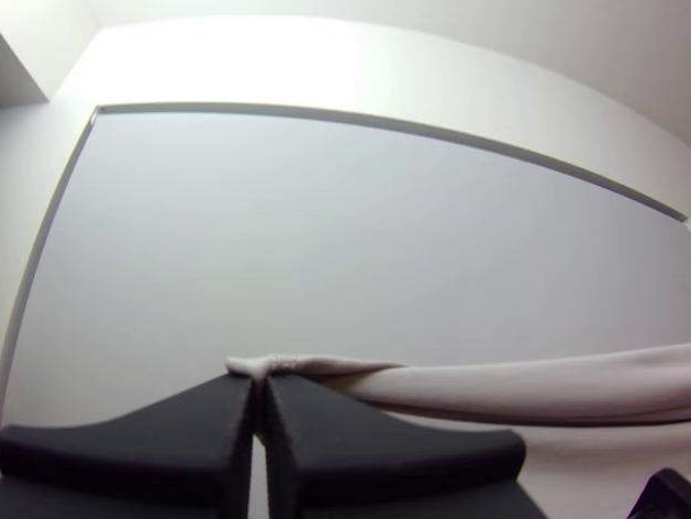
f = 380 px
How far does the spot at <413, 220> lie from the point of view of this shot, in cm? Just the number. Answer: 61.8
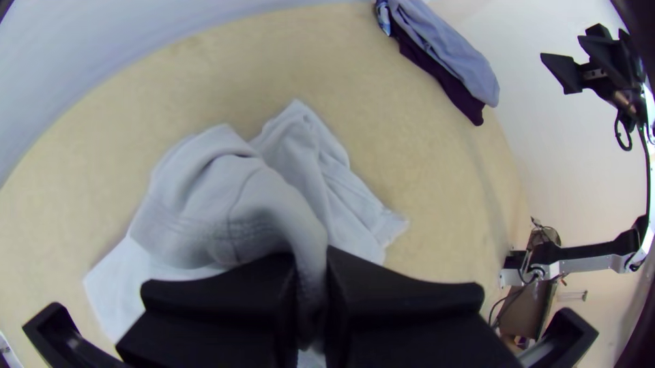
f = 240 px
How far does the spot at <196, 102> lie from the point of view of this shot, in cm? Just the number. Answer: 22.3
